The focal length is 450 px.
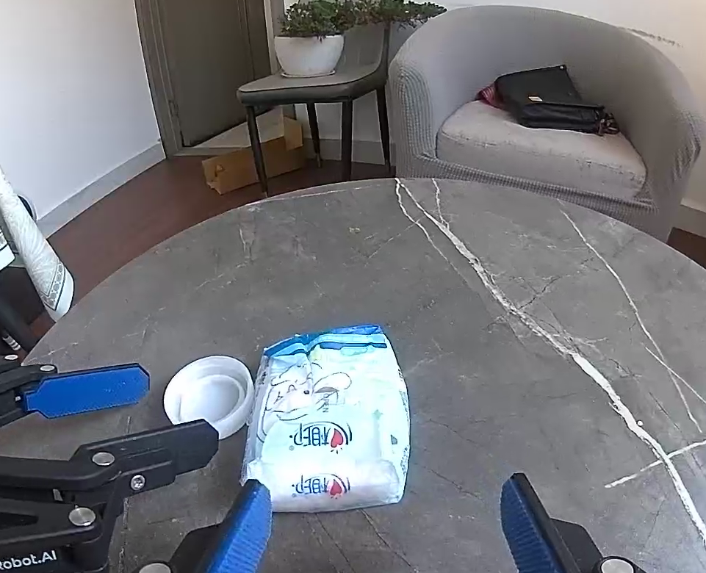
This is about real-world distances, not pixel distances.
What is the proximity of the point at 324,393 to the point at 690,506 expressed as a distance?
0.497 ft

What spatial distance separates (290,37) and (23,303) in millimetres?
1129

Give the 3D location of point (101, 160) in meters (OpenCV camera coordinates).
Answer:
(-1.234, -0.668, 1.929)

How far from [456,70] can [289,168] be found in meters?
0.901

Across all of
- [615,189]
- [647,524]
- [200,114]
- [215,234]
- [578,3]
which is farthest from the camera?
[200,114]

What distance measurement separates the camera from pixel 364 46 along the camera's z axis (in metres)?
1.423

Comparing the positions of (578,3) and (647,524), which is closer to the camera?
(647,524)

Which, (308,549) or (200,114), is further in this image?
(200,114)

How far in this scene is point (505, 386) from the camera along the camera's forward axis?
182 millimetres

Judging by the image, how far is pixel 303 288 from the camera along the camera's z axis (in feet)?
0.821

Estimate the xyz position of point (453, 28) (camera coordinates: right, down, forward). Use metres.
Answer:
(0.252, -0.715, 1.062)

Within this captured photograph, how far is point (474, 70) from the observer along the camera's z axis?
115.7cm

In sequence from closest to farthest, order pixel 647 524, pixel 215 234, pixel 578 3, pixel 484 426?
1. pixel 647 524
2. pixel 484 426
3. pixel 215 234
4. pixel 578 3

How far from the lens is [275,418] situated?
15.3 cm

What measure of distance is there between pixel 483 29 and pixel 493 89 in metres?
0.193

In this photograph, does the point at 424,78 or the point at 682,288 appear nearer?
the point at 682,288

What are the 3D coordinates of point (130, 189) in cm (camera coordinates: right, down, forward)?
(-107.0, -50.6, 196.8)

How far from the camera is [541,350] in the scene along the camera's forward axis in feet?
0.648

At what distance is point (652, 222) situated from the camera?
84.6 centimetres

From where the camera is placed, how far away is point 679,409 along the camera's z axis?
0.160 meters

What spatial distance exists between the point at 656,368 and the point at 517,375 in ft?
0.246

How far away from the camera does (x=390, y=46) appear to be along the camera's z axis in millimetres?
1395

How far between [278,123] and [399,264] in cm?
173.7
